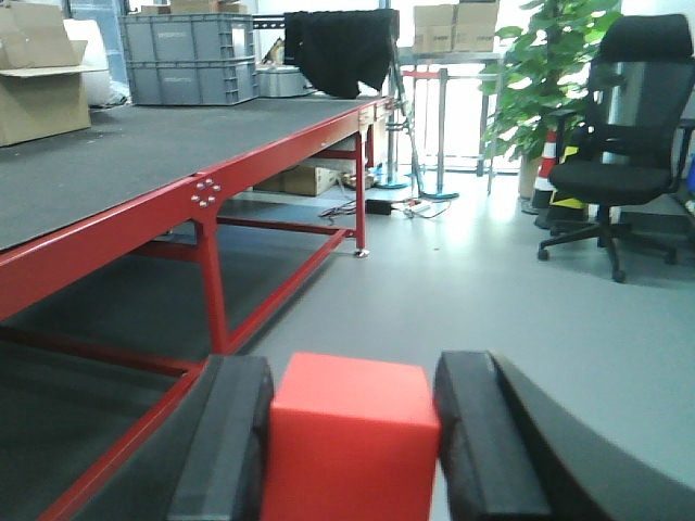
| distance between the point at <631, 446> and the long red-framed table at pixel <163, 206> (m) | 1.36 |
| the point at <599, 54> distance from viewpoint (m) | 2.66 |
| the point at <488, 252> → the magnetic block at pixel <349, 439> length (m) | 2.75 |
